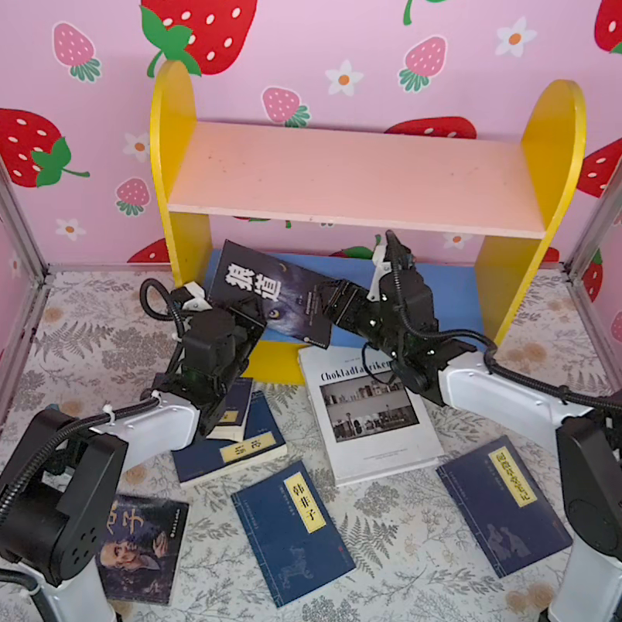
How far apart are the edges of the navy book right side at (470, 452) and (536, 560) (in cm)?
18.1
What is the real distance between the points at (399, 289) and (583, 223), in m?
0.729
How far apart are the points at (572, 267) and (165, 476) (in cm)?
98.5
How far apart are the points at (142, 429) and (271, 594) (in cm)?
38.6
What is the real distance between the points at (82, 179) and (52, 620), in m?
0.800
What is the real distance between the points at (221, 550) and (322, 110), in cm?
75.7
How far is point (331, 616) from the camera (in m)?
0.800
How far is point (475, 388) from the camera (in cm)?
63.5
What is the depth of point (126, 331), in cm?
113.7
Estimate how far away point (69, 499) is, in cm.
48.6
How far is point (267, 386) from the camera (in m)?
1.049
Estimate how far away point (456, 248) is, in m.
1.247
